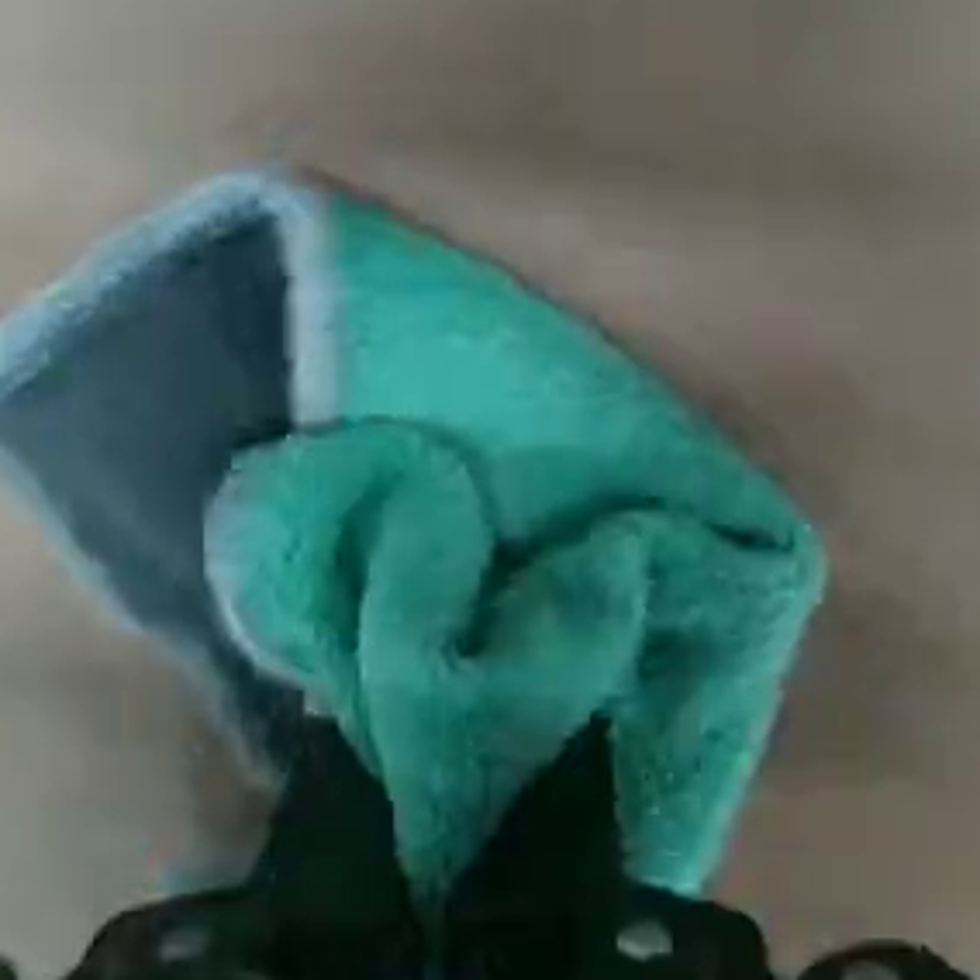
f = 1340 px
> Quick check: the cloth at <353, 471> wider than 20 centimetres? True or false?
False.
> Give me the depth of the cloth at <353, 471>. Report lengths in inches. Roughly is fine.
About 5 inches.
